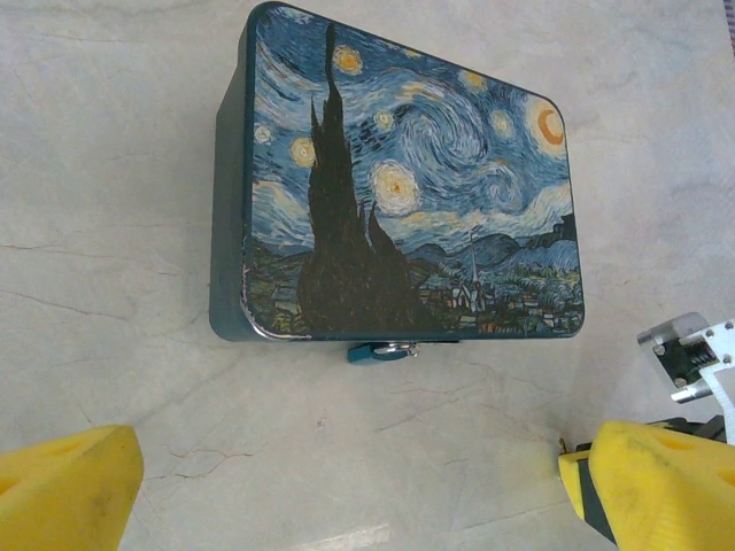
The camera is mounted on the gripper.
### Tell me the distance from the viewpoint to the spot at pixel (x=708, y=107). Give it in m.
approximately 0.512 metres

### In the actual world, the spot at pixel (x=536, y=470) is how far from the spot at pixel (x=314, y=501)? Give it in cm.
approximately 15.8 centimetres

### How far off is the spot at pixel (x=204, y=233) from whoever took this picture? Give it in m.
approximately 0.217 metres

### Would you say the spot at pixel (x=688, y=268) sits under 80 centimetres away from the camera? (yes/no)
yes

